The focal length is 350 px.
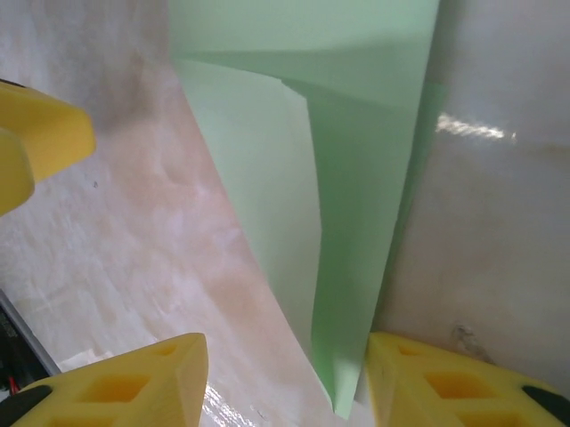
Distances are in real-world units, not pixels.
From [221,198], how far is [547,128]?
0.093 metres

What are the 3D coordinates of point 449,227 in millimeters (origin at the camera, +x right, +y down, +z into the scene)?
(37, 2, 79)

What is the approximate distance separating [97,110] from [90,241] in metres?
0.073

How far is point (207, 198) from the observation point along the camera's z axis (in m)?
0.128

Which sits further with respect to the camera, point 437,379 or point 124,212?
point 124,212

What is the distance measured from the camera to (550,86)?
0.211 feet

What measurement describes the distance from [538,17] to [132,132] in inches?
5.59

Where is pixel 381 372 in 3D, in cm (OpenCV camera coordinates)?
(2.2, 3.5, 8.0)

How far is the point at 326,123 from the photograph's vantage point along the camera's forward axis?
3.62 inches

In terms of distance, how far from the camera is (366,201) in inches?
3.50

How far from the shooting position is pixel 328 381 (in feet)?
0.354

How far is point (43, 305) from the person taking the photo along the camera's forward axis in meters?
0.269

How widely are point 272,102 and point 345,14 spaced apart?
0.030m

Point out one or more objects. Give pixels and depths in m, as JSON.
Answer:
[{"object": "sheet", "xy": [366, 177], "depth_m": 0.088}]

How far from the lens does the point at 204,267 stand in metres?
0.136

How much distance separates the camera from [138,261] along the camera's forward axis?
0.166 meters

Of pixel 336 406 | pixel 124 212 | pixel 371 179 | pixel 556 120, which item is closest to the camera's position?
pixel 556 120

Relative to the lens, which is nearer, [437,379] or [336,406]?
[437,379]
